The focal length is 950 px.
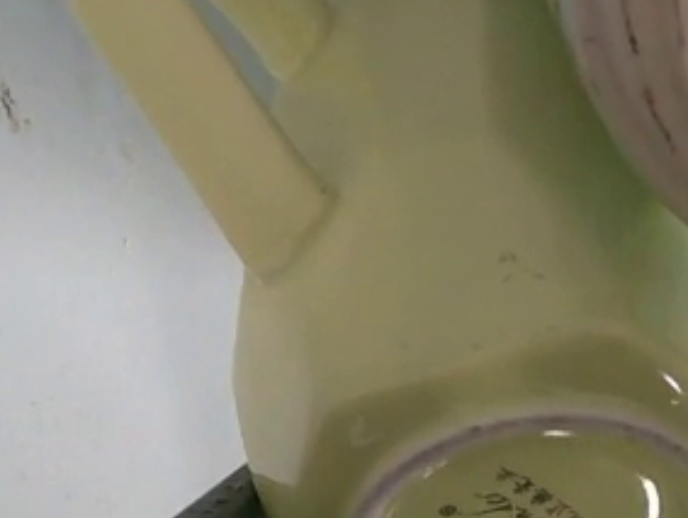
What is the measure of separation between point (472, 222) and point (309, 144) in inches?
1.34

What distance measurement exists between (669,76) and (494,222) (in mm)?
40

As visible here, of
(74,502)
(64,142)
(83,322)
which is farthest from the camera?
(74,502)

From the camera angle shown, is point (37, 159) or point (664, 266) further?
point (37, 159)

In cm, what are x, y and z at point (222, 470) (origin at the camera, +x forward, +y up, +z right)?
(25.7, -5.6, -3.2)

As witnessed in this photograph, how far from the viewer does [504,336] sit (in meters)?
0.101

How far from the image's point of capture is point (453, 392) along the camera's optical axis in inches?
3.96

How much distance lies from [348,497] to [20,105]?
0.129 meters

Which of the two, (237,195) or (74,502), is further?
(74,502)

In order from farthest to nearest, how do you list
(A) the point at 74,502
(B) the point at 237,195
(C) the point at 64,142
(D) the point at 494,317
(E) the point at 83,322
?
(A) the point at 74,502 → (E) the point at 83,322 → (C) the point at 64,142 → (B) the point at 237,195 → (D) the point at 494,317

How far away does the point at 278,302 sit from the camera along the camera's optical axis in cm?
12.1

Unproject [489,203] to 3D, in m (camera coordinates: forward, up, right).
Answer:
(0.114, 0.007, 0.017)

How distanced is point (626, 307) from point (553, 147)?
2.7 cm

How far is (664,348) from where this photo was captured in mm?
101

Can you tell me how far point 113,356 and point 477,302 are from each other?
0.151 meters

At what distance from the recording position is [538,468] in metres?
0.105

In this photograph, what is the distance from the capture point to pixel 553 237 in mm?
108

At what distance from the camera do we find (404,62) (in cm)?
14.0

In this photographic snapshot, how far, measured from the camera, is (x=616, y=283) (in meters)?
0.104

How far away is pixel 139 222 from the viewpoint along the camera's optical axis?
217 millimetres

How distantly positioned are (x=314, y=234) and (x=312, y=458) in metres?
0.029

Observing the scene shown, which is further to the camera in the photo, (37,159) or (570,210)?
(37,159)

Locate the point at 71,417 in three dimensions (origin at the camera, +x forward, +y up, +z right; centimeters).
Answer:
(24.9, -4.0, -6.7)
